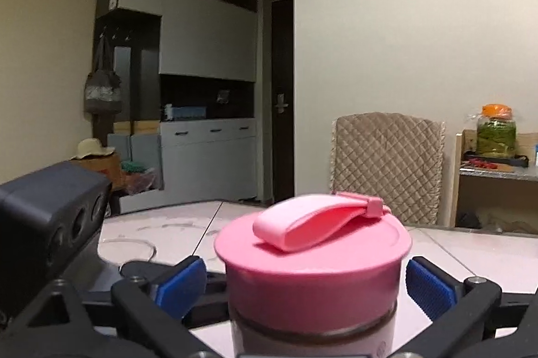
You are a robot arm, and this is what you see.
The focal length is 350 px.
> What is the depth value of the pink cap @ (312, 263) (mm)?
~126 mm
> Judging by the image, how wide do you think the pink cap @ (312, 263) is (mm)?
~78 mm
